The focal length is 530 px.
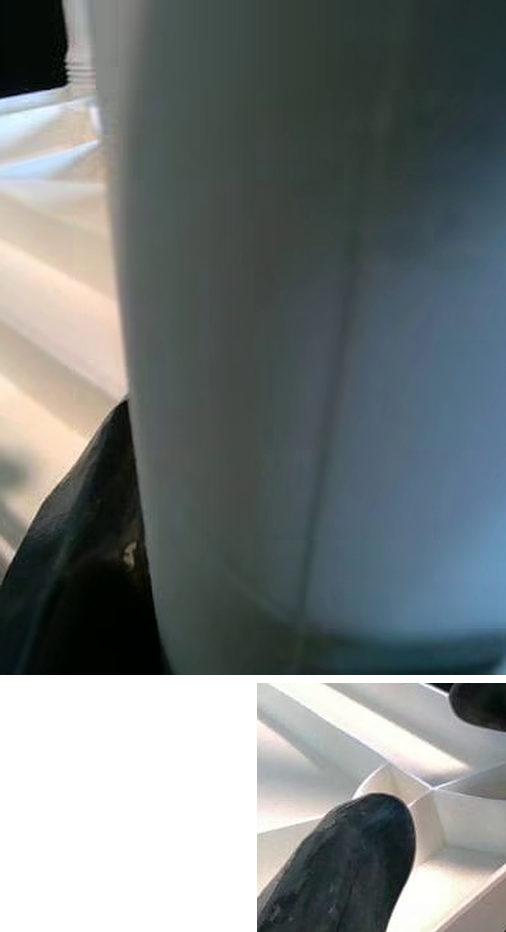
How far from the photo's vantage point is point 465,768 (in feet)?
0.817

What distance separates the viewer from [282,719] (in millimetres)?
301

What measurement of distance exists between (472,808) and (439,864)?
0.026 m

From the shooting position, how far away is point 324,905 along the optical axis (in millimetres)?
67

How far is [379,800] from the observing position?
97 mm

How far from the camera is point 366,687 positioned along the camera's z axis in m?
0.298

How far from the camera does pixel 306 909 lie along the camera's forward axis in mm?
66

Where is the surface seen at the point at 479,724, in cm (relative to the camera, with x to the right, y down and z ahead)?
(3.0, -2.6, 15.8)

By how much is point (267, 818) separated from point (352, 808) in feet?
0.532

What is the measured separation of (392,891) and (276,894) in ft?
0.089

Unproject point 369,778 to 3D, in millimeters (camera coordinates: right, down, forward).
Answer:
(-4, -11, 213)

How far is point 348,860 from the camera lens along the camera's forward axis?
7.5 cm

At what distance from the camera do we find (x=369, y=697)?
29.9cm

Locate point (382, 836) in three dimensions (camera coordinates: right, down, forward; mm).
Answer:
(0, 5, 87)

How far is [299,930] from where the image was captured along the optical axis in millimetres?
64
